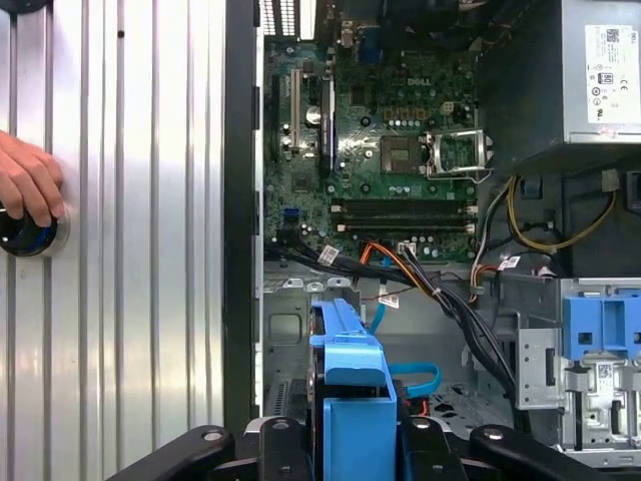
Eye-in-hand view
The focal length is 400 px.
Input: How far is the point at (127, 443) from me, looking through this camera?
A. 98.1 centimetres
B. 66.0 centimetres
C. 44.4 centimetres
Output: C
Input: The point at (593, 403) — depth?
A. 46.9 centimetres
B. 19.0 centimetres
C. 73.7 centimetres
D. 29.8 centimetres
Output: D
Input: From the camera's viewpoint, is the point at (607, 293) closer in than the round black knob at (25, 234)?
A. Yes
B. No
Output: A
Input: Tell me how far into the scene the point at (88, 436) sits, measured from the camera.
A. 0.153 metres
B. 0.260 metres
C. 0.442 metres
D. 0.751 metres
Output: C
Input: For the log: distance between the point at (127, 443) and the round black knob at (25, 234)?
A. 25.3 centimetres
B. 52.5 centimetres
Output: A
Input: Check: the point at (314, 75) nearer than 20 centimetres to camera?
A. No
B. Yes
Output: A
